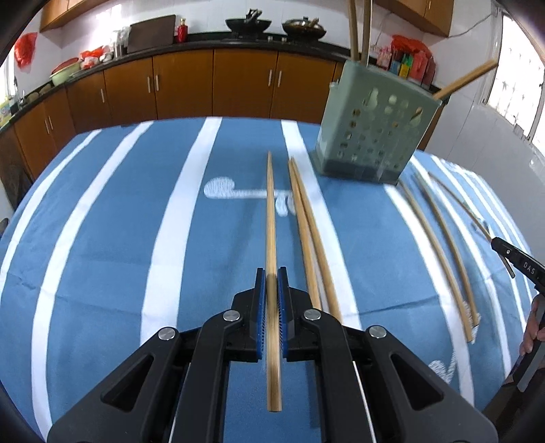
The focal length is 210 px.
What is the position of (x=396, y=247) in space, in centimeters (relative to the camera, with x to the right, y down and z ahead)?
(12.8, 2.7, 18.9)

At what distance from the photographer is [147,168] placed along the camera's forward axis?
22.1cm

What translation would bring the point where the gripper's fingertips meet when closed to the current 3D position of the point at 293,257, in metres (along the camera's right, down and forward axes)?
(0.018, -0.005, 0.037)

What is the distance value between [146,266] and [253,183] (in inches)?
5.37

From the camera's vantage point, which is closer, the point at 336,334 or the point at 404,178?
the point at 336,334

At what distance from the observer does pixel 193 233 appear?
0.559ft

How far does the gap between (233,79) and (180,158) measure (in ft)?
3.67

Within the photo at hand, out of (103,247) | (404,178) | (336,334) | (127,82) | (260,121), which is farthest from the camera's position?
(127,82)

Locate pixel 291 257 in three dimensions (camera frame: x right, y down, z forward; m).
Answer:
(0.015, 0.029, 0.168)

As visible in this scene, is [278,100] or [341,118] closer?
[341,118]

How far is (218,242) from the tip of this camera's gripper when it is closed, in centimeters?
6.0

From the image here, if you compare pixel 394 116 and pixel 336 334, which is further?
pixel 394 116

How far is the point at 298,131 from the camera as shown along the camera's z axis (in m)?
0.33

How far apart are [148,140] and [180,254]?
0.22 meters

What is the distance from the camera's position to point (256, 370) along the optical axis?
10.7 centimetres

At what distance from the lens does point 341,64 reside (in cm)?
101.7

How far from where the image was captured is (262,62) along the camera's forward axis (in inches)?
38.69

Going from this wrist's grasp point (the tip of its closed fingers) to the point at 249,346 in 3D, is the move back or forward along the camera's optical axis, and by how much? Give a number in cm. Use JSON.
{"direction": "back", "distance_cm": 6.5}

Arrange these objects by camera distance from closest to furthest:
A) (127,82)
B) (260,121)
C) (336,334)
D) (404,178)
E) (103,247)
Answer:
(336,334) < (103,247) < (404,178) < (260,121) < (127,82)

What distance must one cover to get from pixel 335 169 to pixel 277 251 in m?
0.14

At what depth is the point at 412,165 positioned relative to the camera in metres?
0.33

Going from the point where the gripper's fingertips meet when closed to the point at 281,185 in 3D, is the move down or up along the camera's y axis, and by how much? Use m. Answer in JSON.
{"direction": "up", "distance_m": 0.073}

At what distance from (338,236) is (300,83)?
4.201ft

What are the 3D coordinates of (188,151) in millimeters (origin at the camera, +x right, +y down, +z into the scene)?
(-110, -91, 252)

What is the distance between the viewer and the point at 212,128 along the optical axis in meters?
0.30

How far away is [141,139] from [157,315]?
0.28 m

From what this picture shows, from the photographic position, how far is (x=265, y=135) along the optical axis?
302 millimetres
